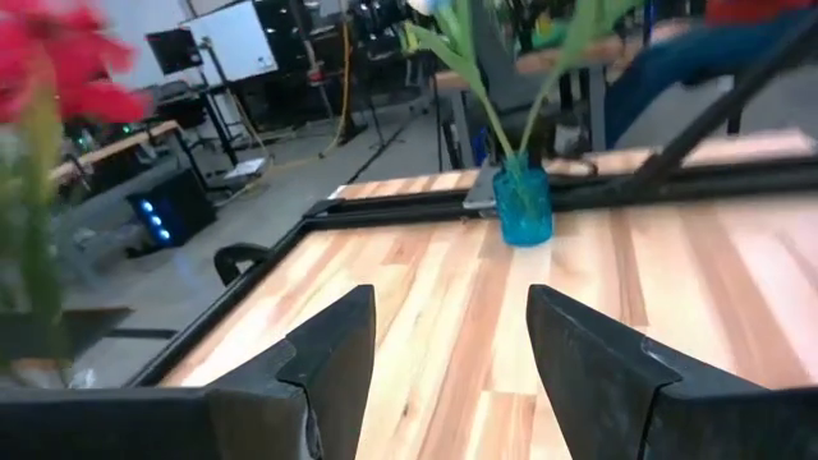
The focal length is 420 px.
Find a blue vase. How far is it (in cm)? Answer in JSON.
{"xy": [520, 193], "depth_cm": 48.8}
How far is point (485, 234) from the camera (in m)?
0.56
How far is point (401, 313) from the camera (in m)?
0.46
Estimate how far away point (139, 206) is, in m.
3.10
